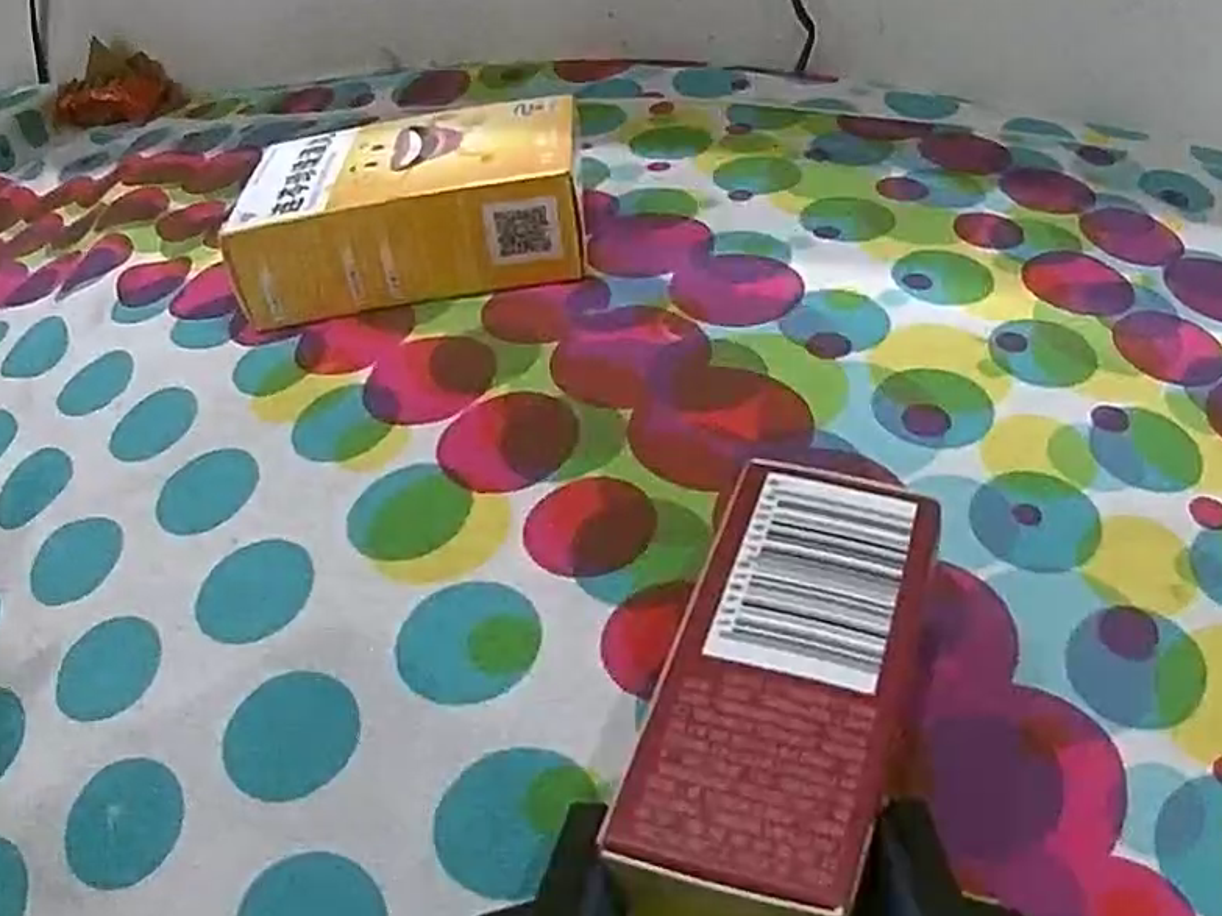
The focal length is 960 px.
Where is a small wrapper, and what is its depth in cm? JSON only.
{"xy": [114, 91], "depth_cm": 32.7}
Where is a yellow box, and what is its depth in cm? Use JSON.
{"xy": [411, 208], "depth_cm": 19.7}
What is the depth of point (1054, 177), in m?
0.257
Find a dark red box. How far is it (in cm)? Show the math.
Pixel: (785, 707)
Opposite edges: (656, 679), (905, 748)
Apparent size = sqrt((905 - 656)^2 + (748 - 679)^2) = 258 px
Actual size ≈ 3.0 cm
Distance = focal length * actual size / apparent size = 960 * 3.0 / 258 = 11.2 cm
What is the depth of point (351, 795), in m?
0.136
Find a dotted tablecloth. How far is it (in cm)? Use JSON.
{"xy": [138, 746], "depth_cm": 13.9}
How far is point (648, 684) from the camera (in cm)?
14.8
